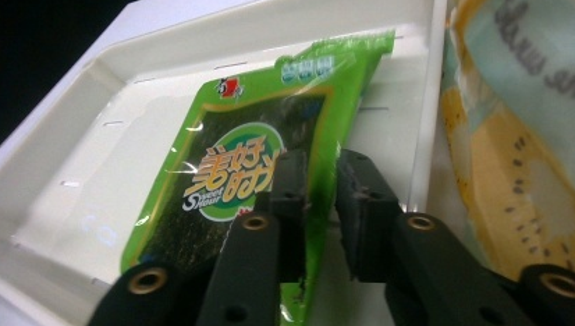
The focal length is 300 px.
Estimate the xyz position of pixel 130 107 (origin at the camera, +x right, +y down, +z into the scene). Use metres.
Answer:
(-0.148, -0.052, 0.284)

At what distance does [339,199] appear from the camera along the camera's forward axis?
0.307ft

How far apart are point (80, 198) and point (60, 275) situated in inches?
2.60

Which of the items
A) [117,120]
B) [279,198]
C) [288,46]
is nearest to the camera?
[279,198]

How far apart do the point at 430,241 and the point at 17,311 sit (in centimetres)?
25.7

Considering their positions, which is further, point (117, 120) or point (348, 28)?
point (117, 120)

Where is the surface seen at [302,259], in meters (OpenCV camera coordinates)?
(0.004, 0.025, 0.077)

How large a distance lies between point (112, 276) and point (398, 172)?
16.7 cm

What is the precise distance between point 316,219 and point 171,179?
3.78 inches

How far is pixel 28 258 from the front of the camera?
0.213m

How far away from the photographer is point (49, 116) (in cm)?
27.1

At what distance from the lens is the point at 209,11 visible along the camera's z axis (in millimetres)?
339

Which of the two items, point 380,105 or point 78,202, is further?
point 78,202

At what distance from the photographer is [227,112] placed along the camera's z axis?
0.553 feet

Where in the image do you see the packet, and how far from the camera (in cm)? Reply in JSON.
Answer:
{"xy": [233, 169], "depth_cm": 14.5}

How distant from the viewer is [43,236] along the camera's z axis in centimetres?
22.9

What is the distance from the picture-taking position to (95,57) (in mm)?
300

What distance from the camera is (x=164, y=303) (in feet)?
0.169
